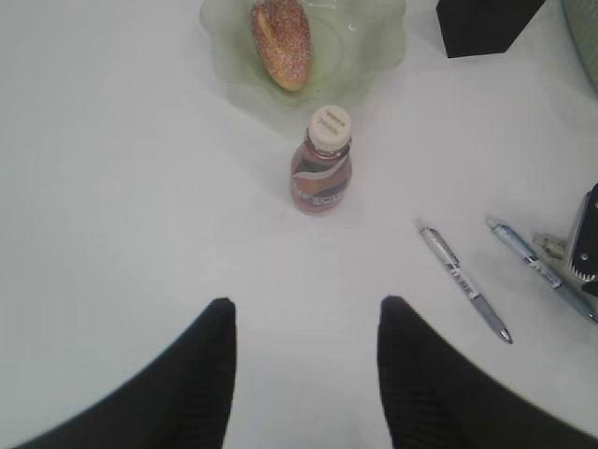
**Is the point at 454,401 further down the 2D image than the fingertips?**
Yes.

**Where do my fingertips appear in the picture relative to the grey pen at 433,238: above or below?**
The fingertips appear below the grey pen at 433,238 in the picture.

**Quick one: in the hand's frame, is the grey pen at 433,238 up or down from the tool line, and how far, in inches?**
Go 5.1 in down.

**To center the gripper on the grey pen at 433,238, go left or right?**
The grey pen at 433,238? right.

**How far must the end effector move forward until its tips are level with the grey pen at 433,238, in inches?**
13.4 in along the approach axis.

